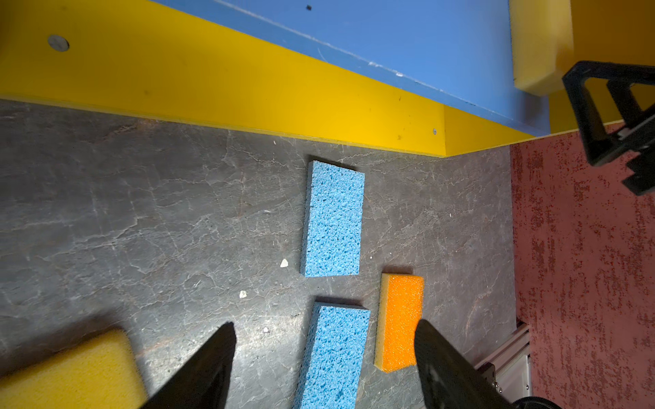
[request] Tell me which is closer to the gripper: the blue sponge at pixel 331,368 or the thick yellow sponge at pixel 401,293.
(A) the thick yellow sponge
(B) the blue sponge
[reply] (B)
